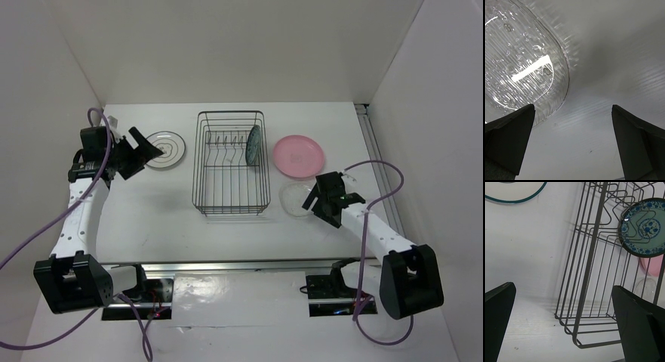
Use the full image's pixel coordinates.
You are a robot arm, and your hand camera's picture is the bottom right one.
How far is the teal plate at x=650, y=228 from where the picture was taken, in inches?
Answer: About 17.6 in.
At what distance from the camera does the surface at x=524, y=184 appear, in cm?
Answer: About 31.0 cm.
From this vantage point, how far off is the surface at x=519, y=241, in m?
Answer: About 0.325 m.
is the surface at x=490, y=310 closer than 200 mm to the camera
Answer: Yes.
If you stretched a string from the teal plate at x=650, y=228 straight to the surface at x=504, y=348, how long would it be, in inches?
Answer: About 16.8 in.
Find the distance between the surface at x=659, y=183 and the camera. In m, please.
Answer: About 0.582 m.
